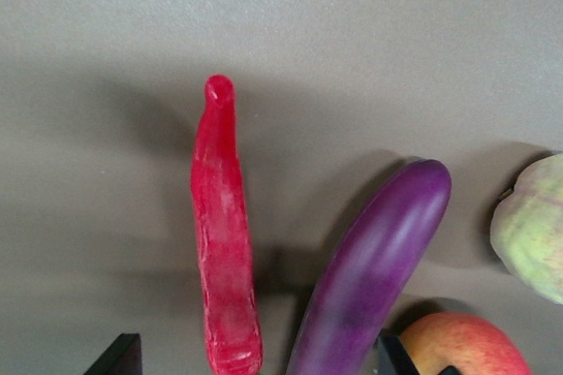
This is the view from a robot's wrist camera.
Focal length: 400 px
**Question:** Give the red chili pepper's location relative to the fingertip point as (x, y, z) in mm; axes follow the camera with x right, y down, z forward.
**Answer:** -18, -35, 23

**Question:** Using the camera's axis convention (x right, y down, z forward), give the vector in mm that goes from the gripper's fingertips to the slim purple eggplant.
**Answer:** 48, -10, 25

